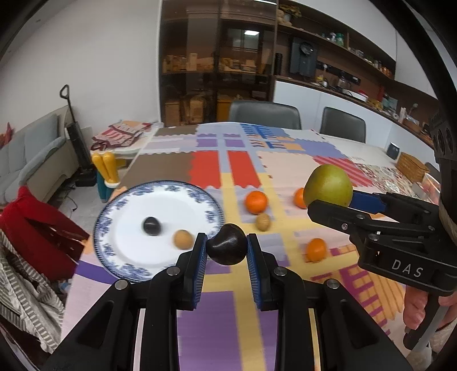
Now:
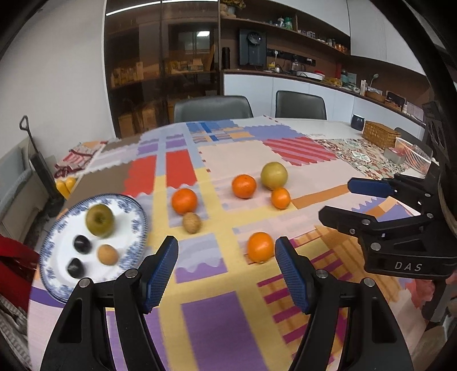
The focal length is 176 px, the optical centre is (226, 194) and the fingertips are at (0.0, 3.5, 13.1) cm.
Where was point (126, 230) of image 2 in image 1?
[200, 219]
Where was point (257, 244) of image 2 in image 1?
[316, 247]
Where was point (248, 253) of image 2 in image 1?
[307, 254]
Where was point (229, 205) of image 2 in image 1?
[291, 211]
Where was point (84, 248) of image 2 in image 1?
[154, 230]
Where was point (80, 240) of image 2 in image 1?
[151, 222]
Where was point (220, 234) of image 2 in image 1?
[284, 235]
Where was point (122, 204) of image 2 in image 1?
[193, 194]
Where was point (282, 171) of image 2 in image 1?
[344, 187]
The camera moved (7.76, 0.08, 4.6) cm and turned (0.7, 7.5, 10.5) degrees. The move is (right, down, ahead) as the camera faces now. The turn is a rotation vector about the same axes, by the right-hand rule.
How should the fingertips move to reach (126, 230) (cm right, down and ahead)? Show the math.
Same point in image 1: (200, 219)
Lens distortion: too large to triangulate
Depth ≈ 22.6 cm
Right of the camera ≈ -14.8 cm
Down from the camera ≈ 5.4 cm
Offset = (right, down, depth) - fingertips = (-14.8, 5.4, 22.6) - (0.0, 3.5, 13.1) = (-14.8, 1.9, 9.5) cm
Between the fingers? no
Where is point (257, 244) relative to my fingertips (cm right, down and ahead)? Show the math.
Same point in image 1: (316, 247)
Lens distortion: too large to triangulate
Depth ≈ 18.9 cm
Right of the camera ≈ 3.5 cm
Down from the camera ≈ 5.6 cm
Offset = (right, down, depth) - fingertips = (3.5, 5.6, 18.9) - (0.0, 3.5, 13.1) = (3.5, 2.1, 5.8) cm
Between the fingers? no
